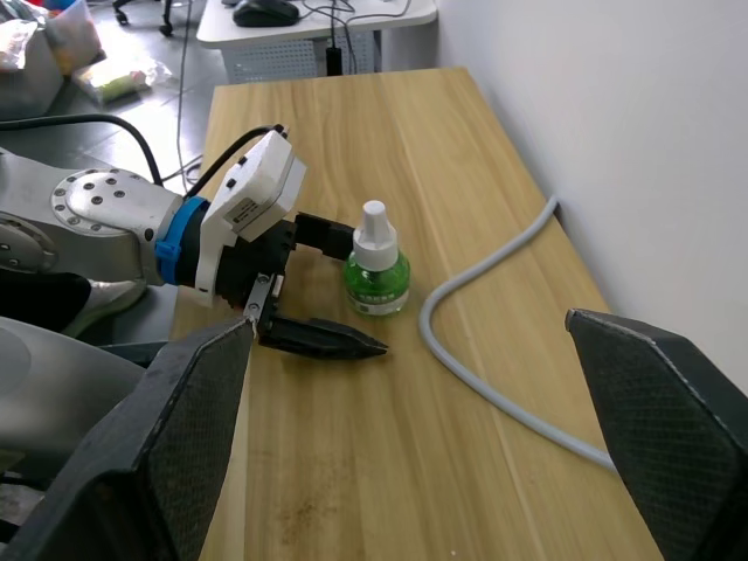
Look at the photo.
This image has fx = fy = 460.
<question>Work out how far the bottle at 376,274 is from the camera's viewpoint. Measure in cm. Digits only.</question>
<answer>28.9</answer>
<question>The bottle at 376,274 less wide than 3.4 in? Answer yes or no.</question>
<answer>Yes</answer>
